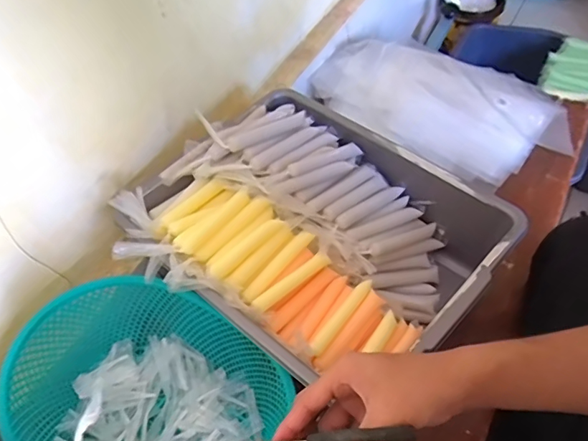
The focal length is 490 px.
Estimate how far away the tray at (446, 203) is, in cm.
58.5
